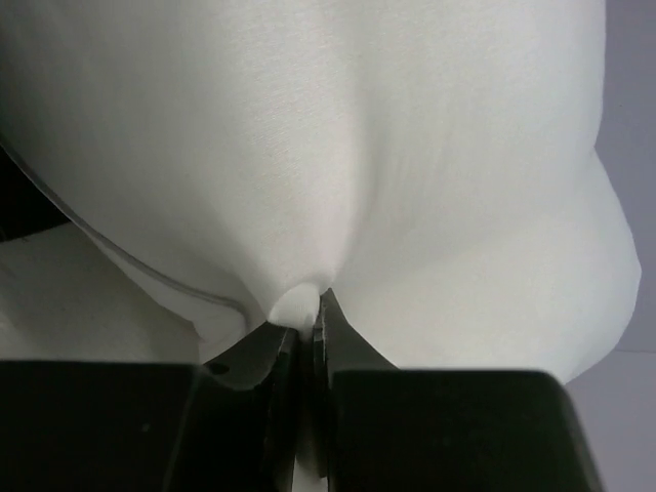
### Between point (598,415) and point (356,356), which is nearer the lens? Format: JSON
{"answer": "point (356,356)"}

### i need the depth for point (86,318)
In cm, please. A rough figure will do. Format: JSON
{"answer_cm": 19}

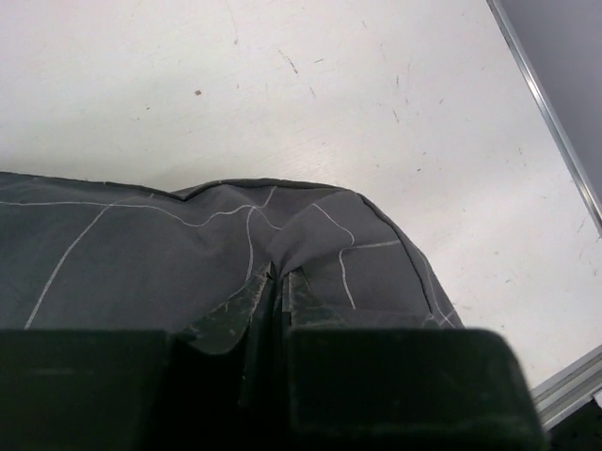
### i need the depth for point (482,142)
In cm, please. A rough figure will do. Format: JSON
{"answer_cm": 46}

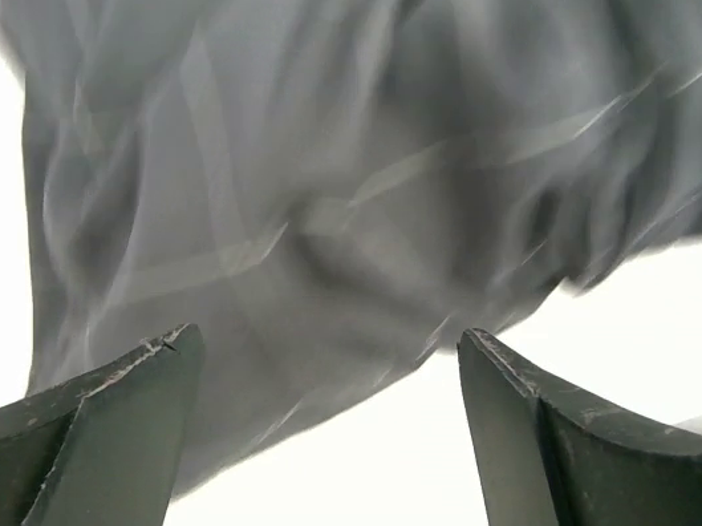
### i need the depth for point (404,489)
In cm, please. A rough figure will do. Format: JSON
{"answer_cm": 38}

